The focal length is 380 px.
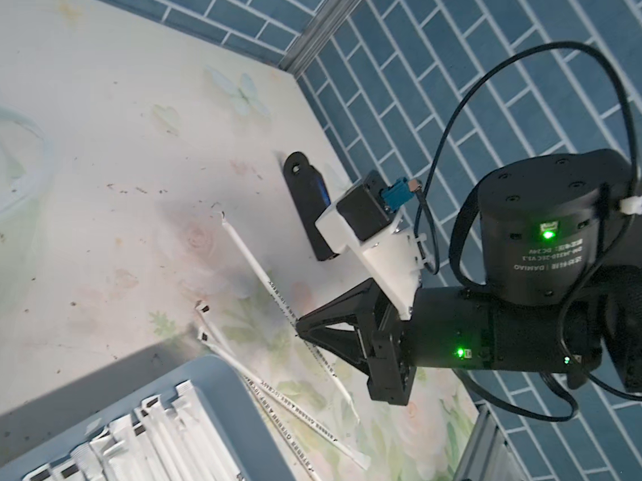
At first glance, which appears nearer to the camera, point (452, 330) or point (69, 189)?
point (452, 330)

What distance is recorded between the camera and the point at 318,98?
2.706ft

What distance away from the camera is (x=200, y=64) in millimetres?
567

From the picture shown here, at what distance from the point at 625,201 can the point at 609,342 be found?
0.08m

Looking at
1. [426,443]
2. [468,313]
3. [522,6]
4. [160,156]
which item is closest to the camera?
[468,313]

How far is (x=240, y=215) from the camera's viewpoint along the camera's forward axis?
455 millimetres

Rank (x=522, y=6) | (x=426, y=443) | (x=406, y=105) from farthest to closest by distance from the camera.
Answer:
(x=406, y=105), (x=522, y=6), (x=426, y=443)

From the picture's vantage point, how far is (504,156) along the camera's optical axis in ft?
2.18

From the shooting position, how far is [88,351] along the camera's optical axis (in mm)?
248

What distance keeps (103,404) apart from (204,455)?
3.28 inches

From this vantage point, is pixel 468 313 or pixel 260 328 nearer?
pixel 468 313

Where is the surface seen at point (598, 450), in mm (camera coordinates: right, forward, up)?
(429, 607, -309)

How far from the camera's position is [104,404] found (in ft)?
0.78

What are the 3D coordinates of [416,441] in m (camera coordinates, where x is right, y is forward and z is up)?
(0.125, 0.493, -0.252)

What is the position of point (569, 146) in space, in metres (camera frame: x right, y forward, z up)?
(0.350, 0.617, 0.119)

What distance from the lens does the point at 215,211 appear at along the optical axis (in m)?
0.43

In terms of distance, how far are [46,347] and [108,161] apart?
180 mm

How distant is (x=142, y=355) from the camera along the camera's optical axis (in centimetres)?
27.8

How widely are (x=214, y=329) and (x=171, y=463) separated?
4.61 inches

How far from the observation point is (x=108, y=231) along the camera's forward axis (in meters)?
0.31

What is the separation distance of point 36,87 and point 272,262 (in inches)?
10.81

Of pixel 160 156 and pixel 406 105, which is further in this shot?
pixel 406 105

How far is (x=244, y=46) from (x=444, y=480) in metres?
0.72
